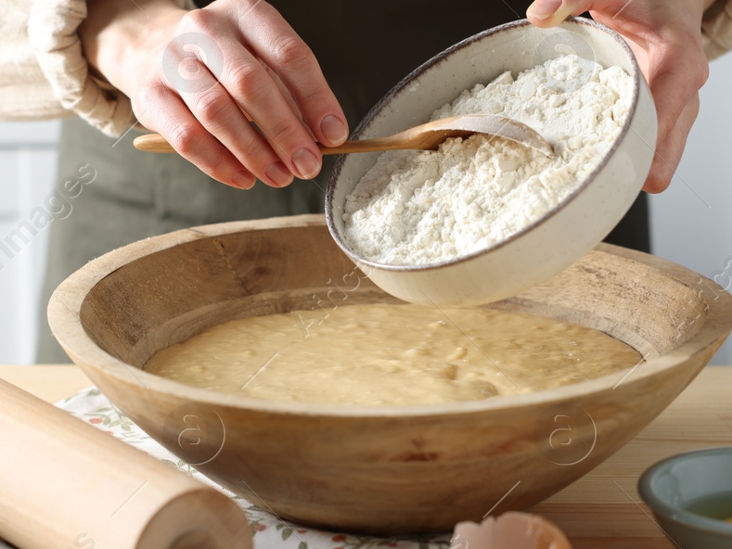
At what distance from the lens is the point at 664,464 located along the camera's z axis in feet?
2.63

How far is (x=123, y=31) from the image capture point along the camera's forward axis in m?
1.04

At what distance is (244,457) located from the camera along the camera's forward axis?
2.55 ft

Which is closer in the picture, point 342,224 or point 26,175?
point 342,224

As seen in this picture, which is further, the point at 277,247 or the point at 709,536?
the point at 277,247

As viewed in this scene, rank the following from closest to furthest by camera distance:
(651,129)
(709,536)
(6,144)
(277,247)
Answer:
1. (709,536)
2. (651,129)
3. (277,247)
4. (6,144)

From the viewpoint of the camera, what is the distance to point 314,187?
55.1 inches

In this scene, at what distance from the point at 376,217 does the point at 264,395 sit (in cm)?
15

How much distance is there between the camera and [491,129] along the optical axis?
34.5 inches

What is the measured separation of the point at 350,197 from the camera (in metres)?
0.98

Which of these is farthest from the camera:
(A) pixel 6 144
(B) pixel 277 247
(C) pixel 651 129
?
(A) pixel 6 144

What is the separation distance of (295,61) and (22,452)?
324 mm

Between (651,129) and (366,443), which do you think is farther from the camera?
(651,129)

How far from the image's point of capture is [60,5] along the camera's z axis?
3.44 ft

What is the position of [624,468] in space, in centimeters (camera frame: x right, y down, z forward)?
(19, 14, 96)

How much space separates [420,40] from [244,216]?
0.26m

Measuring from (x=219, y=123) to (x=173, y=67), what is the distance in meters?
0.06

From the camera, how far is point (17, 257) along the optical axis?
7.01 feet

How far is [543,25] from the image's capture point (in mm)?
898

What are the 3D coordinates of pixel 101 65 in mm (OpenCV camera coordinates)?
(-213, -168, 1057)

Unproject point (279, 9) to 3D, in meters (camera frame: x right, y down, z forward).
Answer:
(-0.09, -0.27, 1.33)

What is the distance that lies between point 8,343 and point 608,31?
1522 mm

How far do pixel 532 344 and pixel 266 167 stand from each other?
9.7 inches
